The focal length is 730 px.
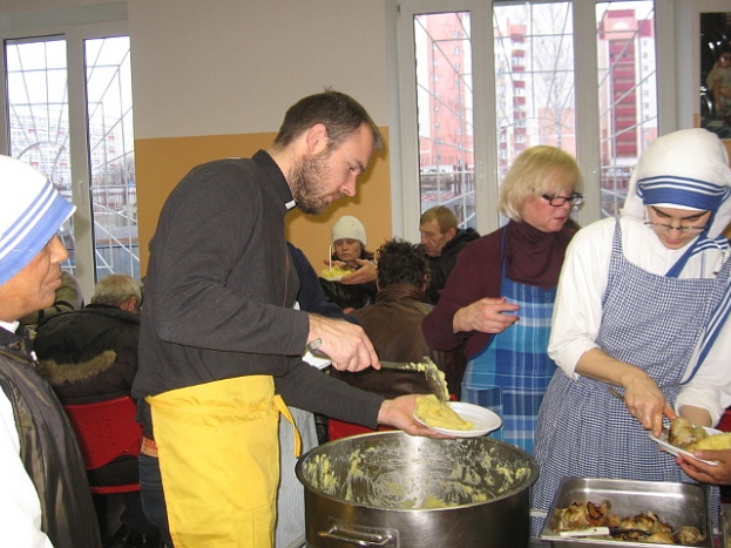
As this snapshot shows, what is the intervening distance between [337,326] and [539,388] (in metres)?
1.08

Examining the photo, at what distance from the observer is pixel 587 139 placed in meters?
5.79

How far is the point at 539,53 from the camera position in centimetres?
583

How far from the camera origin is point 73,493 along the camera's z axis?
1316 mm

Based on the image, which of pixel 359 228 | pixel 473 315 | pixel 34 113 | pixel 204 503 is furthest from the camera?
pixel 34 113

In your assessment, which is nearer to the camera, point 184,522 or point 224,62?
point 184,522

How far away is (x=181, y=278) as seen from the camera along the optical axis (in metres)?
1.45

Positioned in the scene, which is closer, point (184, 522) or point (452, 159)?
point (184, 522)

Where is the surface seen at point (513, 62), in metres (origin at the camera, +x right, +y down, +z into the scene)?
(1.19, -1.71, 5.86)

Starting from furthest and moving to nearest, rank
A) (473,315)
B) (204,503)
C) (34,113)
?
(34,113) → (473,315) → (204,503)

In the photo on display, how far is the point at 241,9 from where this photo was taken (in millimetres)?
5746

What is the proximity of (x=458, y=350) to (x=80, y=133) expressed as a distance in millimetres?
4775

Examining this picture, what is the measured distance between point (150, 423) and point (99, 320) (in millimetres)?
1596

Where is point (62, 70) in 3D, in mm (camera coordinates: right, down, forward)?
(-2734, -1834, 6617)

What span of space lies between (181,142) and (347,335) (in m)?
4.73

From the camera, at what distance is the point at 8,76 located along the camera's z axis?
677 centimetres

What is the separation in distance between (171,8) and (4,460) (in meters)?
5.40

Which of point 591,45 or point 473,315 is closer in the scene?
point 473,315

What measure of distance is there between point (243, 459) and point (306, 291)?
1229mm

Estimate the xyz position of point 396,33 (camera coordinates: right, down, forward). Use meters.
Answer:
(0.25, -1.96, 5.91)

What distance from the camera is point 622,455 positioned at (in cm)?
196

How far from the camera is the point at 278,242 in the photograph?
169 centimetres

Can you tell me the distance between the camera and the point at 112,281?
3.83m
